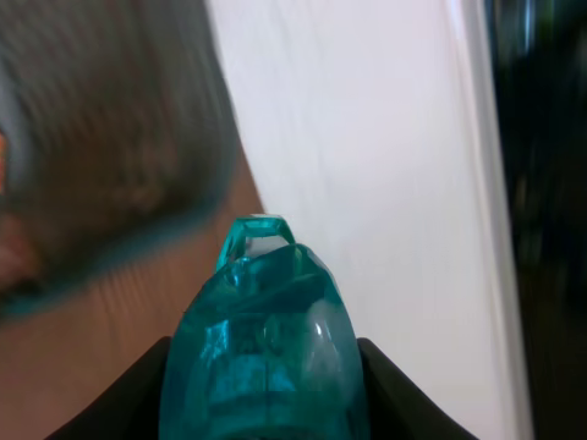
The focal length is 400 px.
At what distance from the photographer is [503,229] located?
55.6 centimetres

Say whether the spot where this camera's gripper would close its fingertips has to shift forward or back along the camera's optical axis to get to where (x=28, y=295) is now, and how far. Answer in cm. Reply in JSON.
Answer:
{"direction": "forward", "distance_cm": 30.8}

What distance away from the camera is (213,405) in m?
0.074

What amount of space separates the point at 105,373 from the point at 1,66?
0.363 metres

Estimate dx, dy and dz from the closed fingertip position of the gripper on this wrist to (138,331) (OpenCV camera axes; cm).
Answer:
(-19.7, 11.6, 41.8)

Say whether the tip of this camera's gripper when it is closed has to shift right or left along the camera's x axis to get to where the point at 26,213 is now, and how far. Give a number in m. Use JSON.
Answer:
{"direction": "left", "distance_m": 0.279}

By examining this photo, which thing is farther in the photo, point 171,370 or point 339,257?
point 339,257

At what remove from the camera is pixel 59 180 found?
1.413ft

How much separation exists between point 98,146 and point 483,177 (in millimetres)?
484

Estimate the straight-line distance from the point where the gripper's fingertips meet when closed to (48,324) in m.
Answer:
0.427

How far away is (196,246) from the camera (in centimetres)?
59.7

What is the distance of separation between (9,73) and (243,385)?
1.417ft

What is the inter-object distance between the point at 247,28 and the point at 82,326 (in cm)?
45.9

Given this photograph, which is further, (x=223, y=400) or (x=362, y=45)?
(x=362, y=45)

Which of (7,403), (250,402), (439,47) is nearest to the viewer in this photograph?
(250,402)

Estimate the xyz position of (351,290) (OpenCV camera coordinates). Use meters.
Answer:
(0.099, 0.122, 0.702)

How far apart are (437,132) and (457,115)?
0.031m

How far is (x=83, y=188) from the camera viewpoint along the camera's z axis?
454mm

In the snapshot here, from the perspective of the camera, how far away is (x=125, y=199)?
50.0 cm

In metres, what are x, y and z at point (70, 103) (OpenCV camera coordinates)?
(-0.253, -0.133, 0.427)

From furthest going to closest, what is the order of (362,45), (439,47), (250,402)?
(362,45), (439,47), (250,402)

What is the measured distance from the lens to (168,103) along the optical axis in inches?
21.92

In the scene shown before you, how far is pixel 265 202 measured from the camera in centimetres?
70.6

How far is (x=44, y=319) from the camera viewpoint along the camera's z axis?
16.40 inches

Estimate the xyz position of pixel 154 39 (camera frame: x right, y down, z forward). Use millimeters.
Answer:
(-194, -252, 537)

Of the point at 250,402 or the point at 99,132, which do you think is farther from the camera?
the point at 99,132

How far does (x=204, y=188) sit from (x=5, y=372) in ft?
1.140
